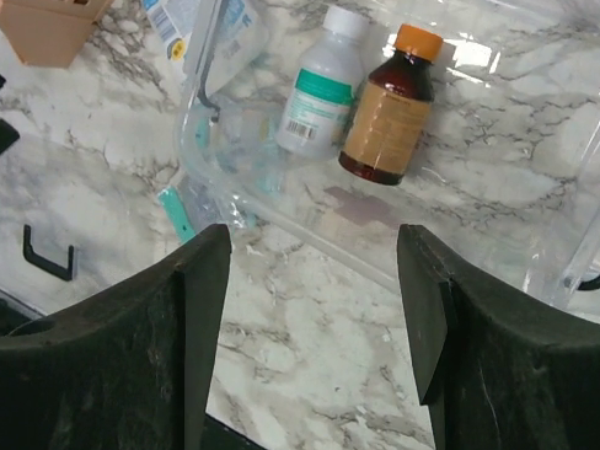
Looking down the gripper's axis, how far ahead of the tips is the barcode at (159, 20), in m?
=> Approximately 0.272 m
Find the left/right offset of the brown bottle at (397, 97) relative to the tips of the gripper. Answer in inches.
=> Right 1.8 in
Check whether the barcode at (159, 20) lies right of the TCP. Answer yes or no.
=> No
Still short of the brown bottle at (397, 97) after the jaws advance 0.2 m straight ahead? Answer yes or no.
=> No
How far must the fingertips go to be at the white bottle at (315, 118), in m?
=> Approximately 0.177 m
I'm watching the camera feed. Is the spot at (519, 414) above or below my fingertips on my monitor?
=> Below
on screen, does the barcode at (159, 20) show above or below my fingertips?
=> Above
